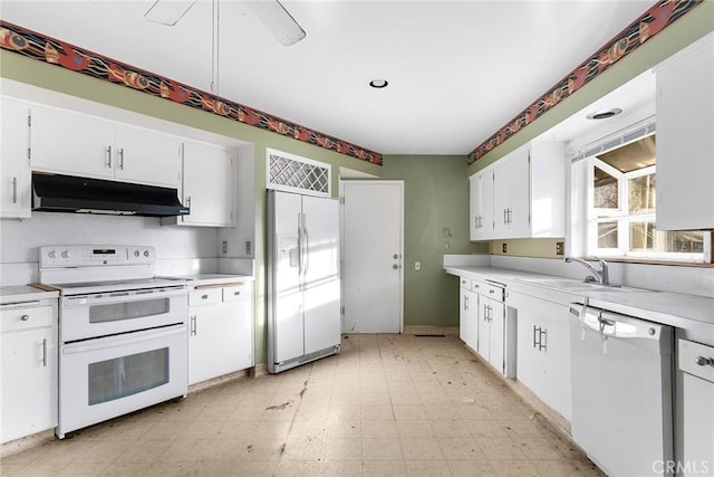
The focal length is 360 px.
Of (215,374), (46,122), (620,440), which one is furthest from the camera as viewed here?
(215,374)

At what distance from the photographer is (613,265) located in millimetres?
2641

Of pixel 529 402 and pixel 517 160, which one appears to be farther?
pixel 517 160

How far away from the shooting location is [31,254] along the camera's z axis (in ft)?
8.37

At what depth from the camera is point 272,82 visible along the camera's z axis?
283 cm

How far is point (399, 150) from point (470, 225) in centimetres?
138

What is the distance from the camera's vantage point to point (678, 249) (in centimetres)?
223

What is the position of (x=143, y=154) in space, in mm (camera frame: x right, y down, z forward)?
(-1688, -661, 2877)

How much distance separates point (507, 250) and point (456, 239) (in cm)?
71

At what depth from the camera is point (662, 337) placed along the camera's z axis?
147 centimetres

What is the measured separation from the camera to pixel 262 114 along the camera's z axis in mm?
3488

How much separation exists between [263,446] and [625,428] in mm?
1901

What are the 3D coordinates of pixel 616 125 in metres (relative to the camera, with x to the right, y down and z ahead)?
(1.90, -0.82, 2.66)

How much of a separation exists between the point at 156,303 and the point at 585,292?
2.88 m

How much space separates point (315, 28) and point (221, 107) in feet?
4.61

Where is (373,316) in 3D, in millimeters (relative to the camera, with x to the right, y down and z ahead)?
(219, 1056, 4926)

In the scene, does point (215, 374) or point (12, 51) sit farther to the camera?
point (215, 374)

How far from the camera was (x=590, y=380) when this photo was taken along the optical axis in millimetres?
1896

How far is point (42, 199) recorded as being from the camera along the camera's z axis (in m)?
2.26

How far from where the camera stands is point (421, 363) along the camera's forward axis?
3725 millimetres

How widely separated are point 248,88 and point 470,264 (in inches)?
136

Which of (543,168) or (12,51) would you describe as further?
(543,168)

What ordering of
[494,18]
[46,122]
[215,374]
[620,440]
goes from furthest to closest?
[215,374] > [46,122] > [494,18] > [620,440]
